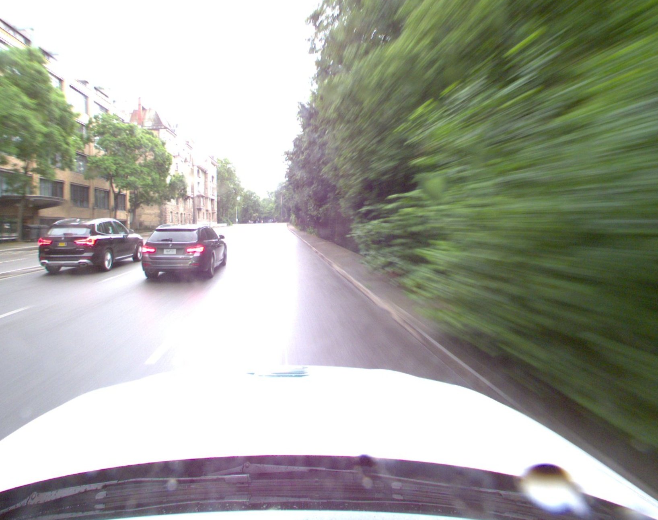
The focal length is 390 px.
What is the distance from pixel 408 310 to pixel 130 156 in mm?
56721

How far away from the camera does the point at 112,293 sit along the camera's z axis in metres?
7.90

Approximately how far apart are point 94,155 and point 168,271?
4217cm

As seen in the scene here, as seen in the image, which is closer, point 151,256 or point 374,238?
point 151,256

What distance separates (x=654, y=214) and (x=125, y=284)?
920cm

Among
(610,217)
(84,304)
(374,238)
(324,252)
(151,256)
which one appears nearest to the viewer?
(610,217)

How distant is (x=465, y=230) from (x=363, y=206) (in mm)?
7537

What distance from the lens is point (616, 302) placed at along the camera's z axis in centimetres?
271

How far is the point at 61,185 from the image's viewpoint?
40920 millimetres

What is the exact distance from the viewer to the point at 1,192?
3112 cm

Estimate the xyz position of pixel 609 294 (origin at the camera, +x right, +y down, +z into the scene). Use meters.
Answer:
(1.64, 0.18, 2.66)

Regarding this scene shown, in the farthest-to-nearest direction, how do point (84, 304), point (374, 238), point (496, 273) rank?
point (374, 238) > point (84, 304) > point (496, 273)

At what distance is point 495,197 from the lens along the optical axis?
10.8 feet

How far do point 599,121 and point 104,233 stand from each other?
1231 cm

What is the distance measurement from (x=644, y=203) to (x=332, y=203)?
1782 centimetres

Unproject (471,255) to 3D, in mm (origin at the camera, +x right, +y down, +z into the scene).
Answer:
(1174, -55, 3559)

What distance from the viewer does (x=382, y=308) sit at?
6708 mm

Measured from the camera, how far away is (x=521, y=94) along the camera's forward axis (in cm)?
394

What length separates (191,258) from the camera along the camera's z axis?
875 cm

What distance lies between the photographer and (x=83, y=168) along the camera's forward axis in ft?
149

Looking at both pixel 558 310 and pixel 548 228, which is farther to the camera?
pixel 548 228

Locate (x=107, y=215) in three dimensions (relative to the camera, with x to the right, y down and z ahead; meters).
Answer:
(-32.13, -6.21, 51.83)

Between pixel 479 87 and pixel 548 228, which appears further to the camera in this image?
pixel 479 87
